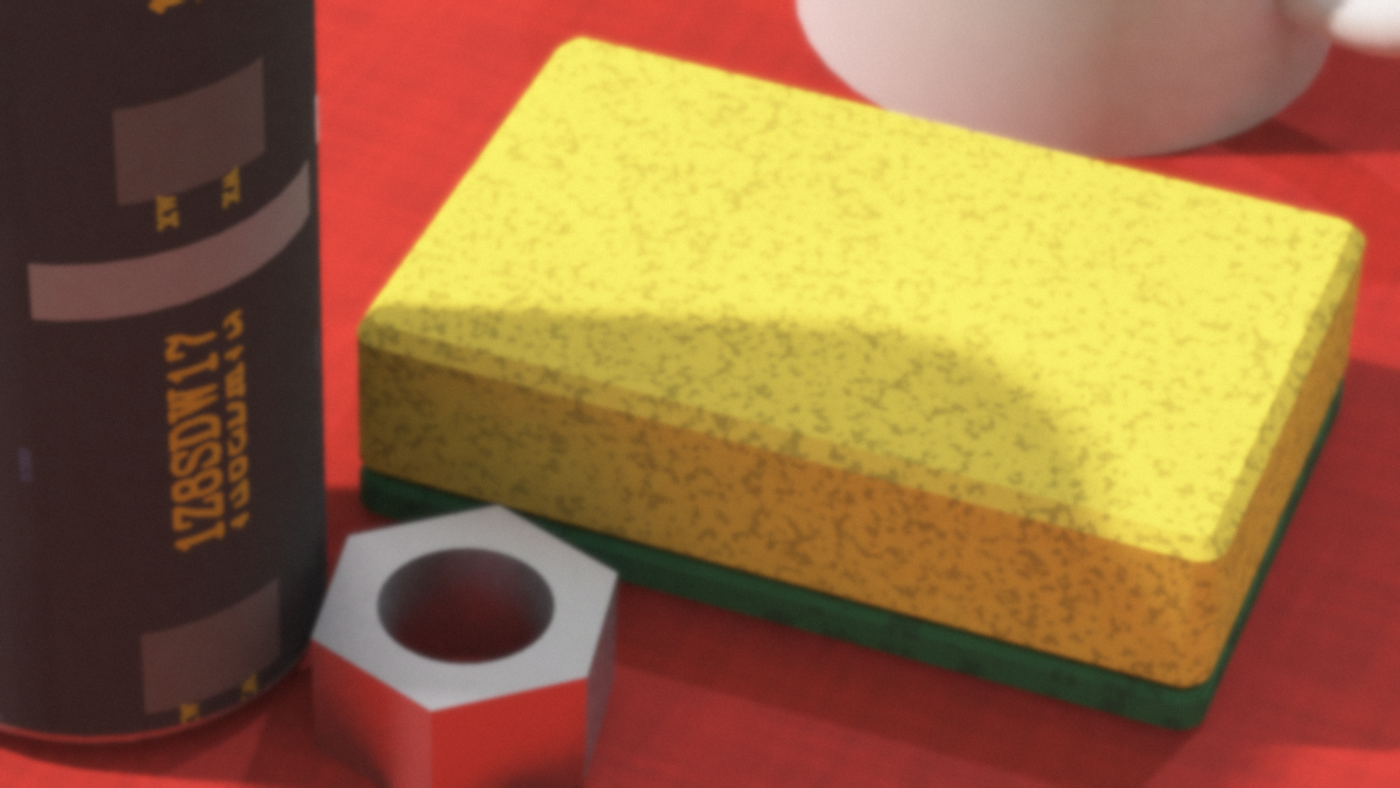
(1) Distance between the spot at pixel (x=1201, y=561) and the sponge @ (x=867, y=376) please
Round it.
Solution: ~5 cm
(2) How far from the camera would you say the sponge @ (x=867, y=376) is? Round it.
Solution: ~56 cm
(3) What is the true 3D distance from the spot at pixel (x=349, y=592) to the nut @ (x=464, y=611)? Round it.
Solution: ~2 cm
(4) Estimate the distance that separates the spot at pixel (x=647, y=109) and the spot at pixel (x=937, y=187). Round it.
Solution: ~4 cm
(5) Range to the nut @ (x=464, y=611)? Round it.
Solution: ~56 cm
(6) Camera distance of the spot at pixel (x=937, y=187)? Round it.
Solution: ~59 cm
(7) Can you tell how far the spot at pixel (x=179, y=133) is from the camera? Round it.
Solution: ~49 cm
